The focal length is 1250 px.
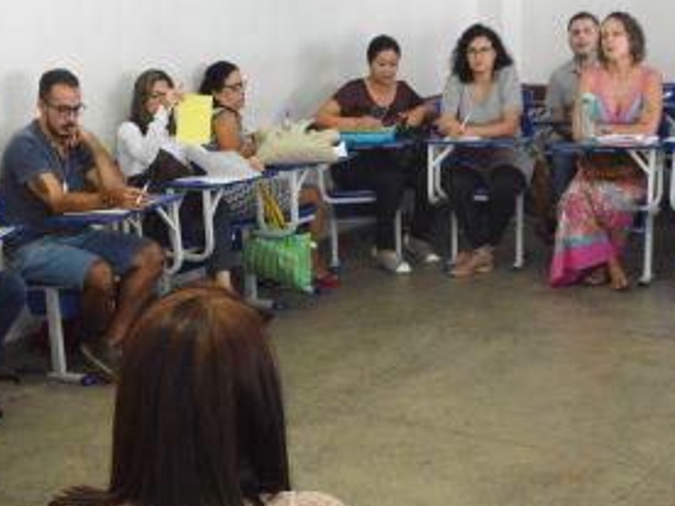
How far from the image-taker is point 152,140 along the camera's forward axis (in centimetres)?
586

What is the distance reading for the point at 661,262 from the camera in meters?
6.91

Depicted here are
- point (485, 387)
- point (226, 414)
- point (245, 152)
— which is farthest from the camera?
point (245, 152)

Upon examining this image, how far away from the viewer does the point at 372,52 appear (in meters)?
7.16

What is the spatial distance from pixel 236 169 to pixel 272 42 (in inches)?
56.9

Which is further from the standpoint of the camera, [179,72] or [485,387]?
[179,72]

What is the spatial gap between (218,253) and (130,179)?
542 mm

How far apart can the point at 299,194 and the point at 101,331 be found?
159 centimetres

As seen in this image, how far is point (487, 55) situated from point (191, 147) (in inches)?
76.7

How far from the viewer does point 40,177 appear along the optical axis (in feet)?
17.2

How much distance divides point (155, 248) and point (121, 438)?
13.4 ft

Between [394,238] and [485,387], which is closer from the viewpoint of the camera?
[485,387]

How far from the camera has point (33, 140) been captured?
5.33 metres

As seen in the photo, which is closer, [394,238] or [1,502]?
[1,502]

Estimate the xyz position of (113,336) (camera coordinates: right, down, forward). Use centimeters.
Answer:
(-95, 35, 528)

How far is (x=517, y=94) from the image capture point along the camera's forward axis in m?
7.07

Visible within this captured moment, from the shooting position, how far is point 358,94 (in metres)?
7.17

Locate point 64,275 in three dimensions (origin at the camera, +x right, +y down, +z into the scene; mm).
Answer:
(-1107, 88, 5028)

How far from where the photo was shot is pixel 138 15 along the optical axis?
20.4 feet

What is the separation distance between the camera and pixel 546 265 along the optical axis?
694cm

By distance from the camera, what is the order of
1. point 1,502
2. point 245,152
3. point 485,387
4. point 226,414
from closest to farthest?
point 226,414, point 1,502, point 485,387, point 245,152

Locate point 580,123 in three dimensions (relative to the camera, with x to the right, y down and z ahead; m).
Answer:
(1.23, -0.65, 6.56)

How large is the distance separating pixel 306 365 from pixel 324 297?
121 cm
